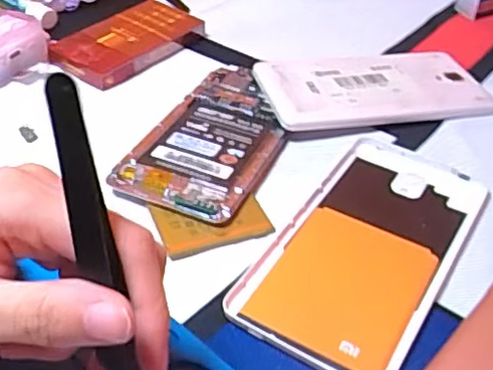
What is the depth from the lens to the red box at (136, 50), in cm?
44.0
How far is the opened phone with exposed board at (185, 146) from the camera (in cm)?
35.9
